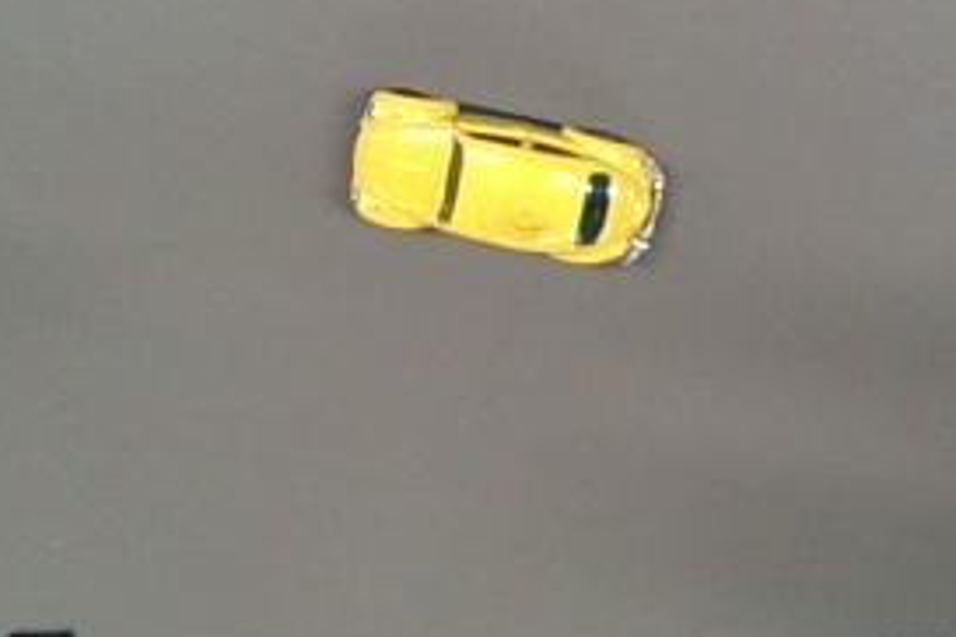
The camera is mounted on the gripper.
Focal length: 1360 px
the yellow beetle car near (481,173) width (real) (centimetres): 4
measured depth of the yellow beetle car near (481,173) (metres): 0.46
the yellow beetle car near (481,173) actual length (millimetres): 107
